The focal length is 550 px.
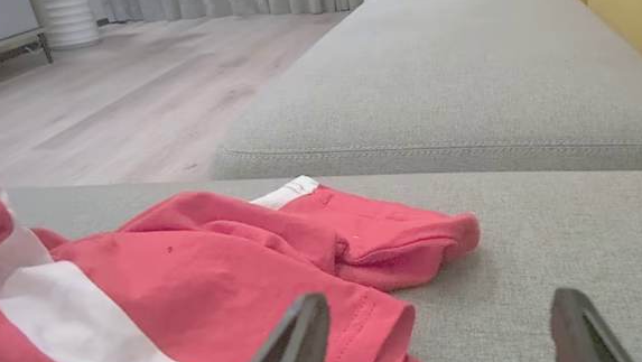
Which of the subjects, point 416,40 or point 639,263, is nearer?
point 639,263

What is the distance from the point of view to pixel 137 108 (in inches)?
84.41

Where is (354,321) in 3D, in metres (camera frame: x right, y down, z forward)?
(0.012, 0.052, 0.203)

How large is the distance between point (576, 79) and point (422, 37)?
0.288 meters

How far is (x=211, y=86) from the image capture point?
230.7 cm

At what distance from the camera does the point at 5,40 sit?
2839 millimetres

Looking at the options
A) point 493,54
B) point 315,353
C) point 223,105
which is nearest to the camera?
point 315,353

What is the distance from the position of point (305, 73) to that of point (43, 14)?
2.823 meters

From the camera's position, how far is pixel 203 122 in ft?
6.179

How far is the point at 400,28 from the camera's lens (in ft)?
3.056

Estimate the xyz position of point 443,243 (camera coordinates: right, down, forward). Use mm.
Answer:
(53, 27, 239)

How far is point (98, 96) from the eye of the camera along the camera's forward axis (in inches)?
92.93

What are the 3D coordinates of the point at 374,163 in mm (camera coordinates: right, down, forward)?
(55, -18, 573)

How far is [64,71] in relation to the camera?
287.3 cm

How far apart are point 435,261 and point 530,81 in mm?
439

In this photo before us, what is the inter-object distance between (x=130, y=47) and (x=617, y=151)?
10.187 feet

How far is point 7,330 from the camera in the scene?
0.198 metres

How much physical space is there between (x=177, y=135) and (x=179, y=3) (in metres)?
2.465

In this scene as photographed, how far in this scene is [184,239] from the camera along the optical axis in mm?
232

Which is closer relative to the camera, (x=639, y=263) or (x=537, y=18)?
(x=639, y=263)

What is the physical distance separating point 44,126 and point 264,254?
2.073 metres

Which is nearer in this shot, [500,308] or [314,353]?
[314,353]

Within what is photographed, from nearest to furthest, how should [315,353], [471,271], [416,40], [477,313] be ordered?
[315,353] < [477,313] < [471,271] < [416,40]
